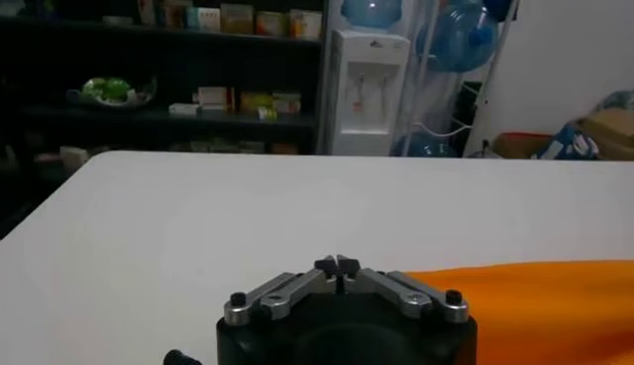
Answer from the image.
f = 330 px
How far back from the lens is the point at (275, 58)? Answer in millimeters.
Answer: Around 1694 mm.
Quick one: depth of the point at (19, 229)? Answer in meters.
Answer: Around 0.340 m.
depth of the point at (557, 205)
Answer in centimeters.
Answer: Around 46.1 cm.
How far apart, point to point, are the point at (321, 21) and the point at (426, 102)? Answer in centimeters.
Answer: The distance is about 83.0 cm.
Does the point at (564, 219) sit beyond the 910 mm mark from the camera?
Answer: nope
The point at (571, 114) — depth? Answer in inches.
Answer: It's roughly 79.7 in from the lens.
